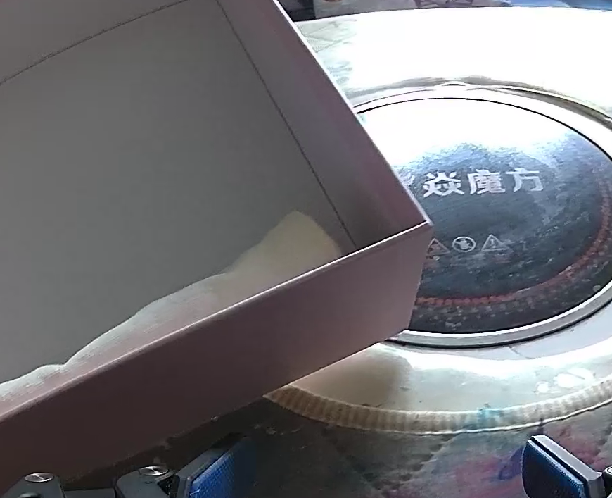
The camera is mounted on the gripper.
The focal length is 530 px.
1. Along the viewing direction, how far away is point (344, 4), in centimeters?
I'd say 142.6 cm.
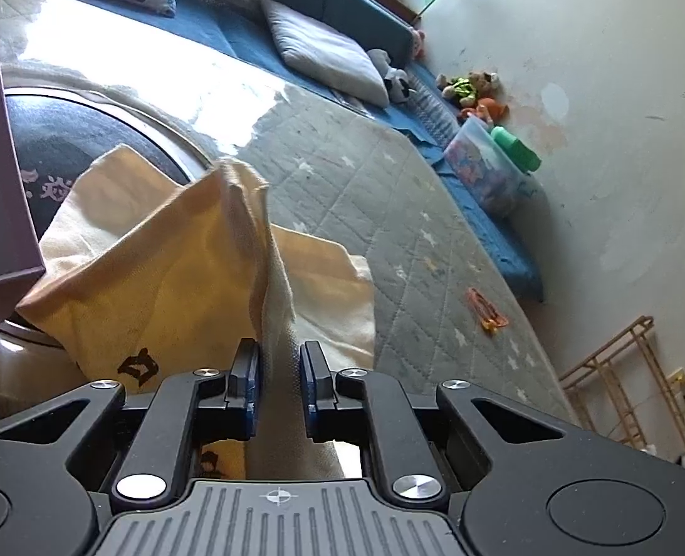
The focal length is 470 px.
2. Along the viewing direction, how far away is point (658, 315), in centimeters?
I'd say 158.0 cm.
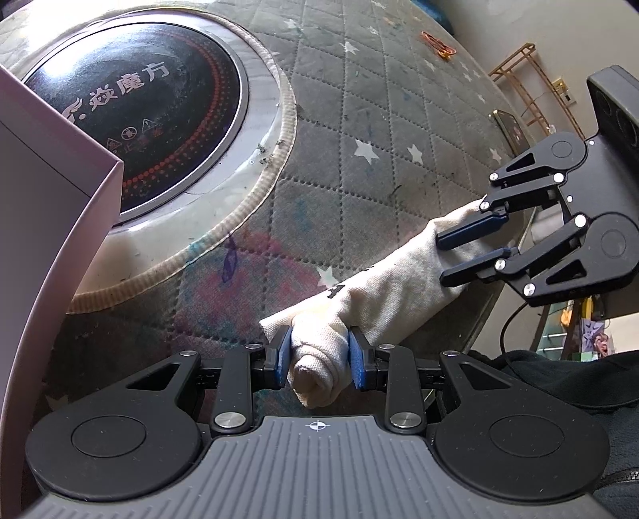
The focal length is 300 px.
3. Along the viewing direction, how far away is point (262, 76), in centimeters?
I'd say 24.3 cm.
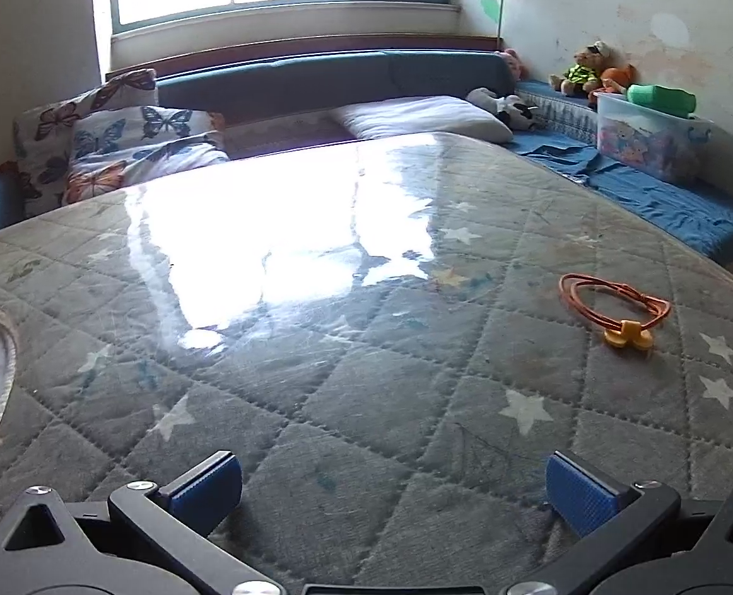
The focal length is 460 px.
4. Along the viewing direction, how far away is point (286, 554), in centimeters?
I'd say 12.9 cm.
